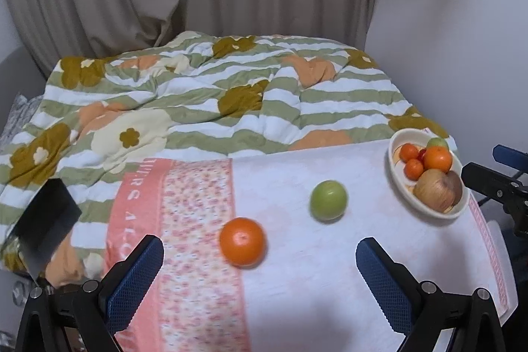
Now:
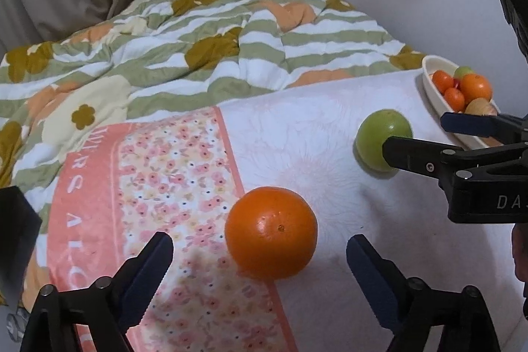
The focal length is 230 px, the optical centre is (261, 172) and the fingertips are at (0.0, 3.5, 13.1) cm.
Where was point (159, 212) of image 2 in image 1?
[186, 222]
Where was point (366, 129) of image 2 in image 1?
[313, 192]
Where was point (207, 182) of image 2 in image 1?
[216, 210]
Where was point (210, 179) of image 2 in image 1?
[217, 208]
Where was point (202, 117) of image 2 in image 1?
[220, 169]
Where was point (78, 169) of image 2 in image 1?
[136, 186]
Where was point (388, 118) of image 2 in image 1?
[329, 187]
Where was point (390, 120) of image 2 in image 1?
[330, 188]
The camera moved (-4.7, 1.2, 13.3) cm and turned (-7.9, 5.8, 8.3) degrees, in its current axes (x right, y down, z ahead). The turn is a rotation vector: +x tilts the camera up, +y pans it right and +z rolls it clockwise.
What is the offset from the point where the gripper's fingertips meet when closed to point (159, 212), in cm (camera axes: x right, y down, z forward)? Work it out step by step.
Same point in image 1: (186, 222)
Lens distortion: small
With the camera's turn undone = (186, 222) rotated by (7.9, -5.8, -8.3) degrees = (167, 203)
Shift in y = 203 − 212 = -9 px, too small to triangulate
Depth ≈ 16.9 cm
Right of the camera ≈ -8.1 cm
Down from the camera ≈ 3.2 cm
Offset = (right, down, depth) − fingertips = (-8.1, 3.2, 16.9) − (0.0, 3.5, 13.1) = (-8.1, -0.3, 3.8) cm
Between the fingers? no
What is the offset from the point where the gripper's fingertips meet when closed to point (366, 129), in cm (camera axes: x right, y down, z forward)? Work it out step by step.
Same point in image 1: (313, 192)
Lens distortion: too large to triangulate
Depth ≈ 17.4 cm
Right of the camera ≈ 8.7 cm
Down from the camera ≈ -3.6 cm
Offset = (right, down, depth) − fingertips = (8.7, -3.6, 17.4) − (0.0, 3.5, 13.1) = (8.7, -7.1, 4.3) cm
Between the fingers? no
